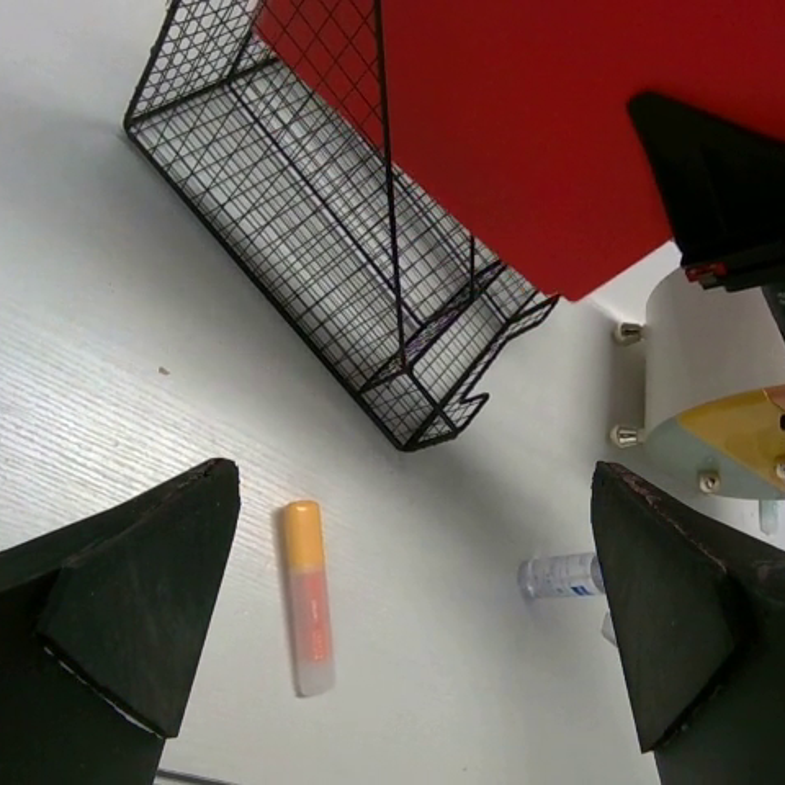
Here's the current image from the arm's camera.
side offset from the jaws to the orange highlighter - Left: 76 mm
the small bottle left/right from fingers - Right: 103 mm
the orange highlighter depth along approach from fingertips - 76 mm
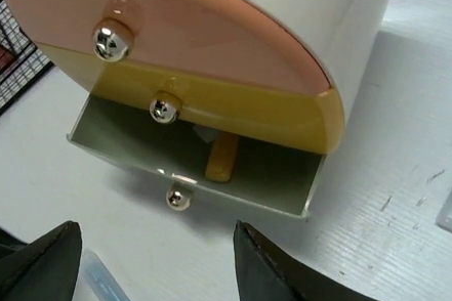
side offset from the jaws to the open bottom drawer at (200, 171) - Right: 29 mm
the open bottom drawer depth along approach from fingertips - 168 mm
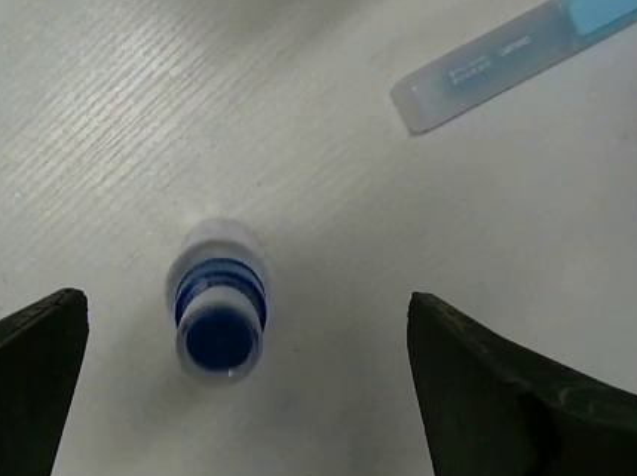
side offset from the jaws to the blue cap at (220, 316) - Left: 3 mm
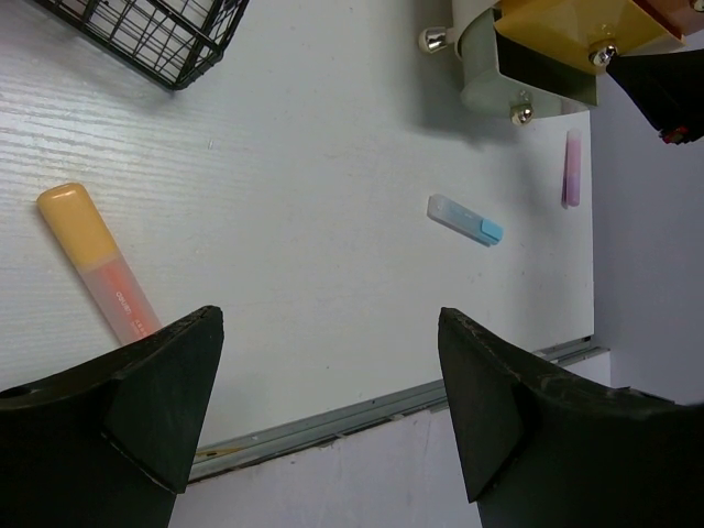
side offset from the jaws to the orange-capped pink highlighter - Left: 128 mm
